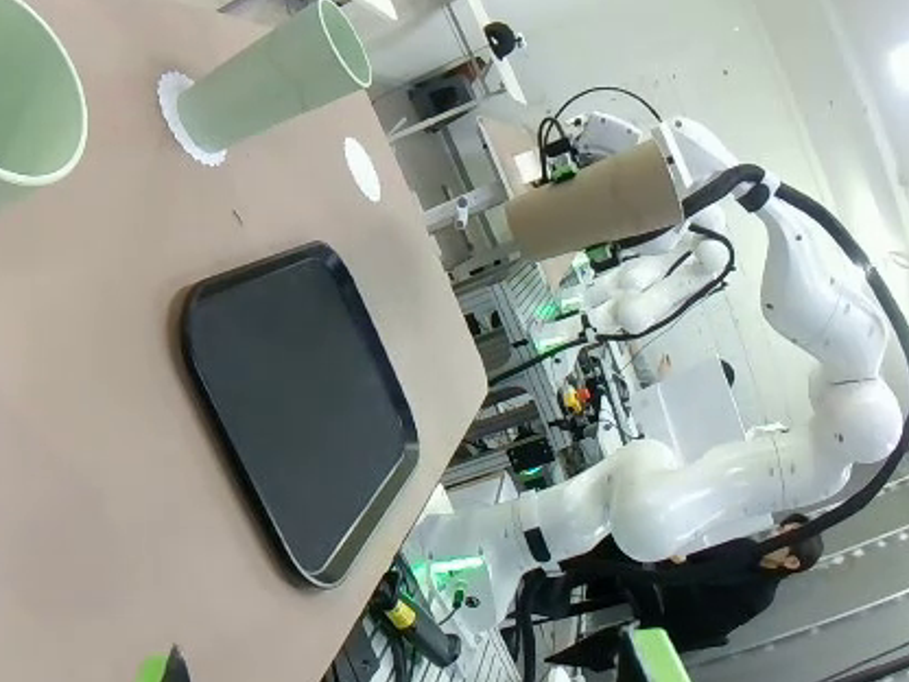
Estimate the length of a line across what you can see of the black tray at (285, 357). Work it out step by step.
Physical span ≈ 25.8 cm
Opposite edges: (245, 268), (366, 537)
Span in pixels = √((366 − 245)² + (537 − 268)²) = 295 px
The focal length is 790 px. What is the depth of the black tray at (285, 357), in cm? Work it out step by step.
Depth = focal length × physical span ÷ span in pixels = 790 × 25.8 ÷ 295 = 69.1 cm
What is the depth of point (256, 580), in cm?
54.2
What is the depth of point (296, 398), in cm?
67.3
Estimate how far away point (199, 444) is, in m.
0.534
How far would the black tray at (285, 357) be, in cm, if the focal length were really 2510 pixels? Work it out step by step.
Depth = focal length × physical span ÷ span in pixels = 2510 × 25.8 ÷ 295 = 219.5 cm
